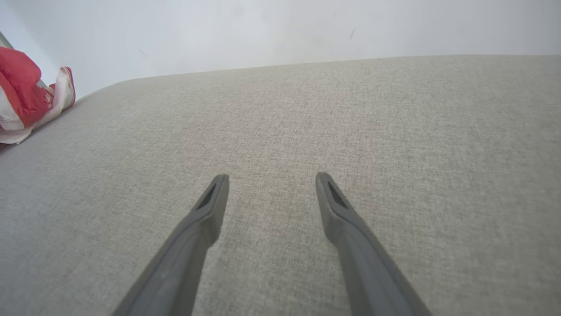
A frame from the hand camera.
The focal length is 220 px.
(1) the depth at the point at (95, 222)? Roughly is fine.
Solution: Maybe 14 centimetres.
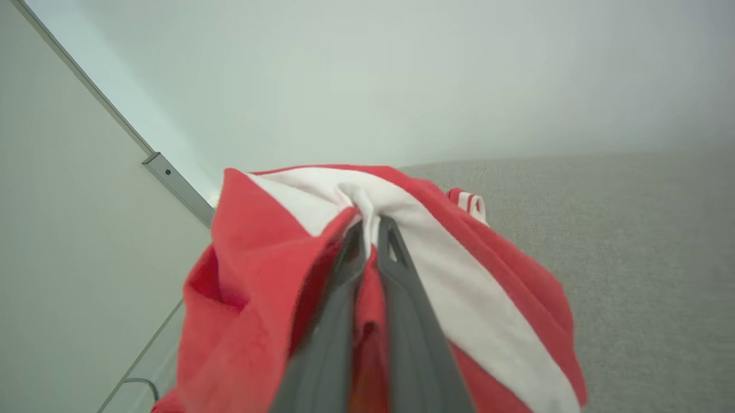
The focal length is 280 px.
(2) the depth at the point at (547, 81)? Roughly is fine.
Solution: Maybe 38 centimetres.
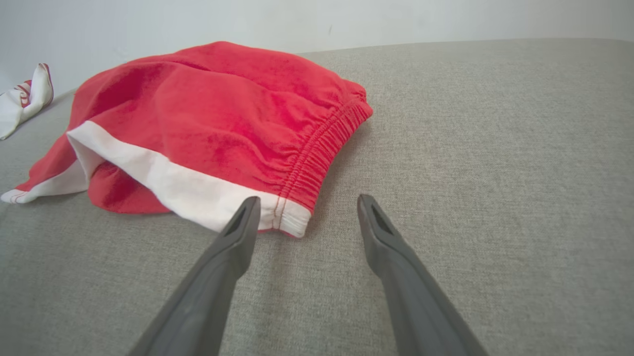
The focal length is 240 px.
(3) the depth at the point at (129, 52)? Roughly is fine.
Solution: Maybe 64 centimetres.
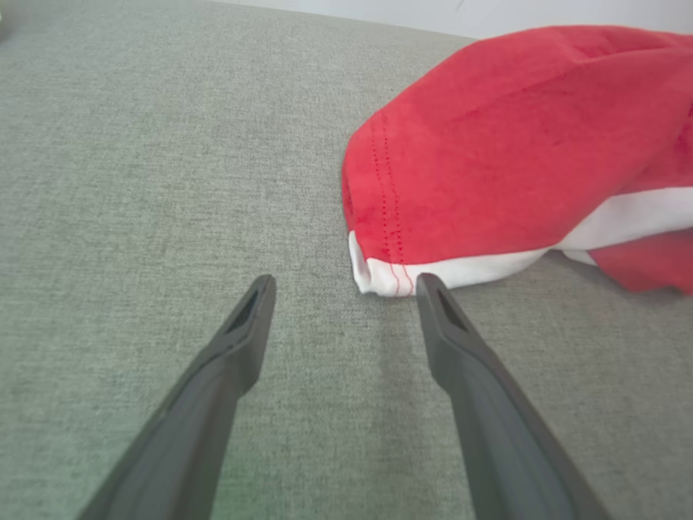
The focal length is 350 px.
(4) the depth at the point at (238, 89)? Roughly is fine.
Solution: Maybe 20 centimetres.
